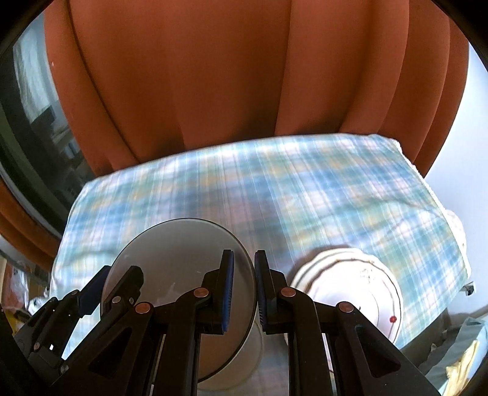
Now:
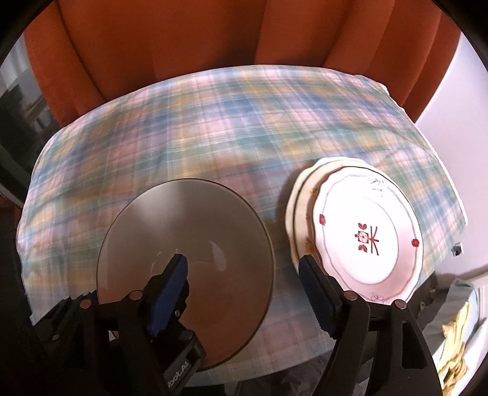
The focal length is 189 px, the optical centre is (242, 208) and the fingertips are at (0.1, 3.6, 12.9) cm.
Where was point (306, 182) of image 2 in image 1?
[303, 278]
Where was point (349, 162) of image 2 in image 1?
[344, 255]
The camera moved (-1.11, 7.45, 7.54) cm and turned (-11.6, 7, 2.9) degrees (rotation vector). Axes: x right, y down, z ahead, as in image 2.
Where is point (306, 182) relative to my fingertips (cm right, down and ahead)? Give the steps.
In image 1: (303, 278)
Lens distortion: too large to triangulate
Depth by eye ≈ 20.5 cm
Right of the camera ≈ 7.3 cm
Down from the camera ≈ -2.9 cm
From the fingertips = (right, down, depth) − fingertips = (7.3, -2.9, 20.5) − (0.1, 3.6, 12.9) = (7.2, -6.5, 7.6) cm
Between the fingers? no
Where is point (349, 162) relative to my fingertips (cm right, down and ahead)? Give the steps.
In image 1: (344, 255)
Lens distortion: too large to triangulate
Depth by eye ≈ 22.0 cm
Right of the camera ≈ 14.5 cm
Down from the camera ≈ -6.2 cm
From the fingertips = (right, down, depth) − fingertips = (14.5, -6.2, 22.0) − (0.1, 3.6, 12.9) = (14.4, -9.8, 9.1) cm
Between the fingers? no
